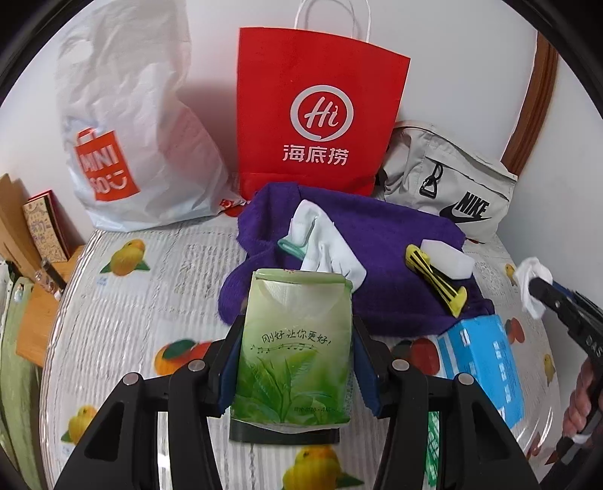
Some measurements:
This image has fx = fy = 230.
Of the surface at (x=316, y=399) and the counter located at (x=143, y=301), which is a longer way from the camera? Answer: the counter located at (x=143, y=301)
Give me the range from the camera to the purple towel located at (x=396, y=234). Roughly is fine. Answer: 357 mm
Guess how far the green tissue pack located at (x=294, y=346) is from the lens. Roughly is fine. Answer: 90 mm
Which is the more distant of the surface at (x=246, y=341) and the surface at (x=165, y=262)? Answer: the surface at (x=165, y=262)
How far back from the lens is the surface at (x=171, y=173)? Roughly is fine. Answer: 228 mm
